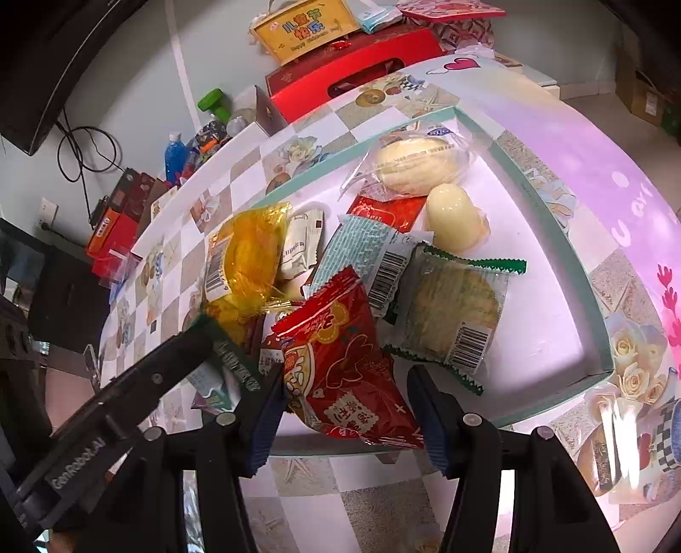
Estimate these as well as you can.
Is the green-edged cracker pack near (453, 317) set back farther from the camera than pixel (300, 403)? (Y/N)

Y

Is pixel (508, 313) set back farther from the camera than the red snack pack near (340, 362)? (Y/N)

Y

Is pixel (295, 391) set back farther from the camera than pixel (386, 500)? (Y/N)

N

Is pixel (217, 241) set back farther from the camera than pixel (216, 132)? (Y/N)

N

